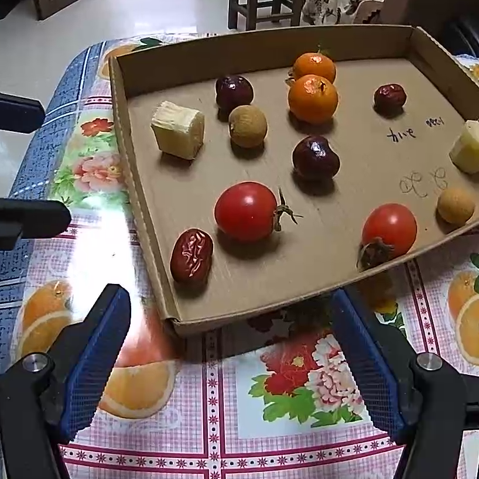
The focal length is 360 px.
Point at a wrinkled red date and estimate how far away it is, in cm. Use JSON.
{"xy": [191, 256], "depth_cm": 18.0}
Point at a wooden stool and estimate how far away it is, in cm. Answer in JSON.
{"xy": [253, 0], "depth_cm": 165.5}
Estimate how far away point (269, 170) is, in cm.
23.3
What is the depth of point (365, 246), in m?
0.190
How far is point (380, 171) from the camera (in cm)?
23.7
